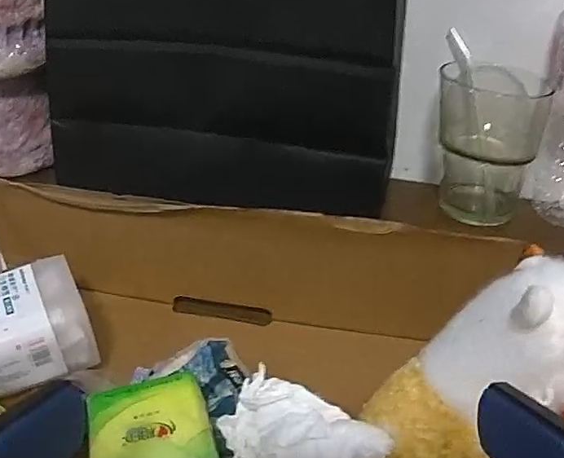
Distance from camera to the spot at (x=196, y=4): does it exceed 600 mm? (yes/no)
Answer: No.
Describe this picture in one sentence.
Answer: An open cardboard box holds a green and yellow packet, crumpled white material, a white container with a label and a white and yellow plush toy, with a black panelled object and a drinking glass behind it.
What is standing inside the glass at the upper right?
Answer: A clear straw or stirrer
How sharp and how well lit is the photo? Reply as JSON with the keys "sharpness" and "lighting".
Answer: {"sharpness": "slightly soft", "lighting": "adequate indoor light"}
